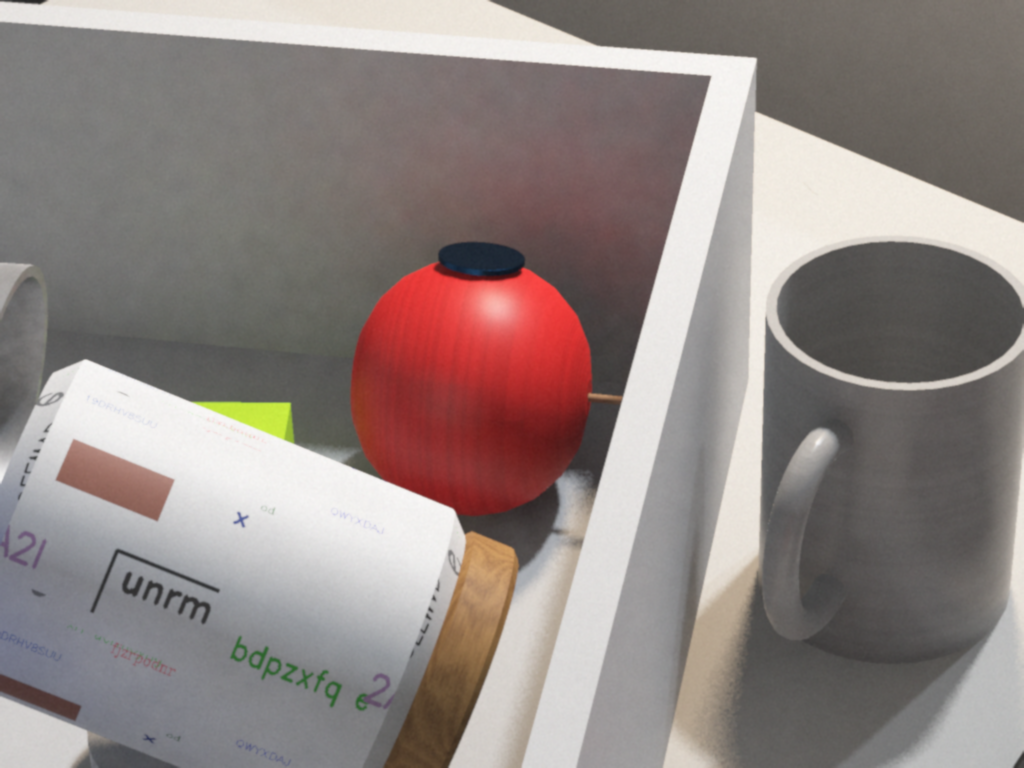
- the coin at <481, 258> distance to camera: 88 cm
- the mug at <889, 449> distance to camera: 81 cm
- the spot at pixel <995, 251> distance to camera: 102 cm
